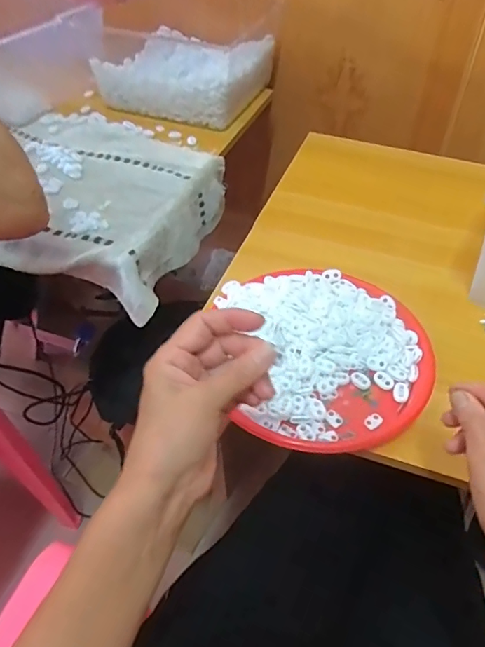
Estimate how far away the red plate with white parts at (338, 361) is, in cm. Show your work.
Edge pixels: (212, 304), (404, 306)
Actual size ≈ 20.6 cm
Size in pixels = sqrt((404 - 212)^2 + (306 - 304)^2) = 192 px
Focal length ≈ 500 px
Distance from the camera = focal length * actual size / size in pixels = 500 * 20.6 / 192 = 53.6 cm
